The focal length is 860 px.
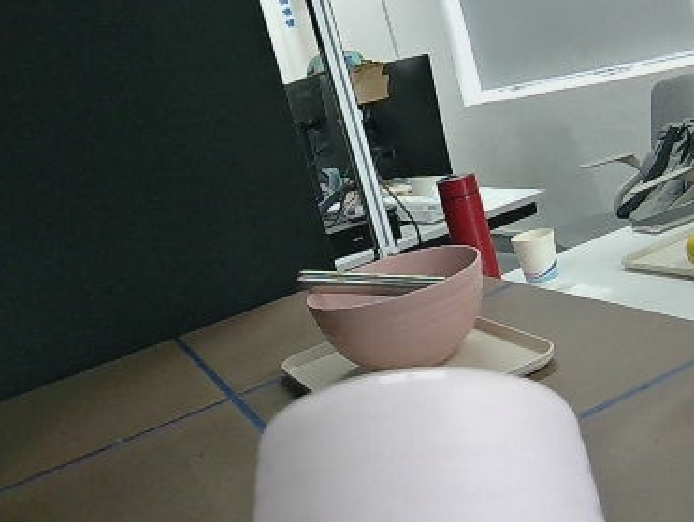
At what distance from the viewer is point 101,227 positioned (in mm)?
1356

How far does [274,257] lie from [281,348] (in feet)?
1.110

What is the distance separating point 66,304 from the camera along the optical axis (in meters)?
1.344

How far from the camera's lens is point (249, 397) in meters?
1.010

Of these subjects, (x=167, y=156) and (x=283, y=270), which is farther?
(x=283, y=270)

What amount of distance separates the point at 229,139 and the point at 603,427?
2.980 feet

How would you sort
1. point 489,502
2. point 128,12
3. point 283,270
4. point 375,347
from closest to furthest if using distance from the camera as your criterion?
1. point 489,502
2. point 375,347
3. point 128,12
4. point 283,270

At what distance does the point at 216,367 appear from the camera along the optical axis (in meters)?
1.173

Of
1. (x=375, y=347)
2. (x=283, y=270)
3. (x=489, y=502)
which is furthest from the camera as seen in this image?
(x=283, y=270)

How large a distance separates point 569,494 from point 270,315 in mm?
1250

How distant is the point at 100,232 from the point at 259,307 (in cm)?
28.0

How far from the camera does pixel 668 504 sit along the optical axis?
1.827 feet

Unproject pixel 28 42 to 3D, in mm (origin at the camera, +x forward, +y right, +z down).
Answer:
(1295, -476, -328)

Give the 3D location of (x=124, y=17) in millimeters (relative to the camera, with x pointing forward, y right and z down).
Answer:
(1349, -349, -381)

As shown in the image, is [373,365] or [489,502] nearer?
[489,502]

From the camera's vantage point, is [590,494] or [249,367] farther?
[249,367]

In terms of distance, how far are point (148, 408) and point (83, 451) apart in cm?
10.7

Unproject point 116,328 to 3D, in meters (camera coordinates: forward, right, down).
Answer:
(1.376, -0.361, 0.105)

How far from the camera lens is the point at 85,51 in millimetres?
1329

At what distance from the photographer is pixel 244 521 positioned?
0.709 metres

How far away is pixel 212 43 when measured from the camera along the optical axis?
55.54 inches

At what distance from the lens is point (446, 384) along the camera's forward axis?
0.438 ft

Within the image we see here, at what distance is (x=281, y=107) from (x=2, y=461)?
719 millimetres
